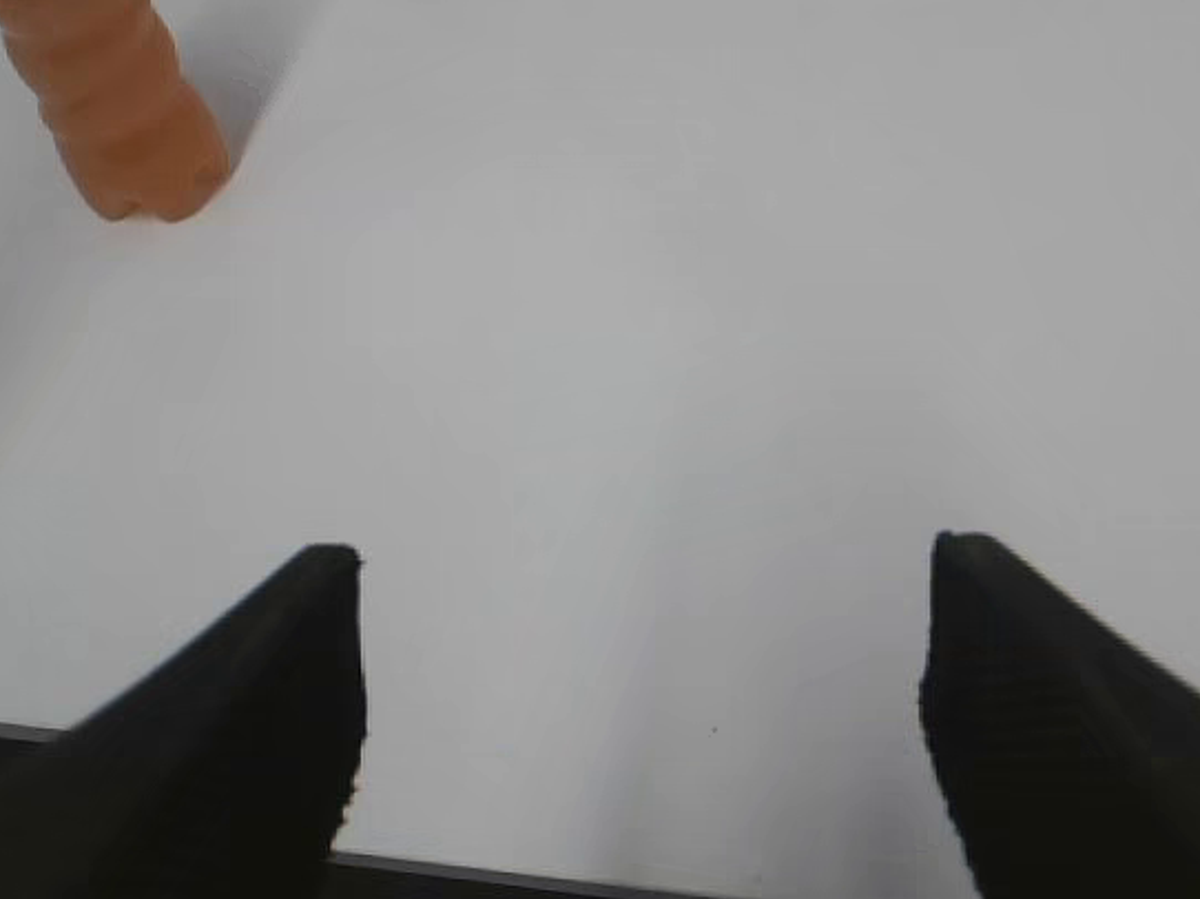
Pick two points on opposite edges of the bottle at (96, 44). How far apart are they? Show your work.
Actual size ≈ 5.2 cm
Opposite edges: (28, 84), (153, 13)
Size in the image = √((153 - 28)² + (84 - 13)²) = 144 px
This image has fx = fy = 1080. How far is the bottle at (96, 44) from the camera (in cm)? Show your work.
Distance from the camera = focal length · actual size / size in the image = 1080 · 5.2 / 144 = 39.0 cm
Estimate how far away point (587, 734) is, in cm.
32.7
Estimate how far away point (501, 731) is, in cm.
32.7
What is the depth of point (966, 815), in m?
0.11
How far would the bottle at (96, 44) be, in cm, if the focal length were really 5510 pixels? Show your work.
Distance from the camera = focal length · actual size / size in the image = 5510 · 5.2 / 144 = 199.0 cm
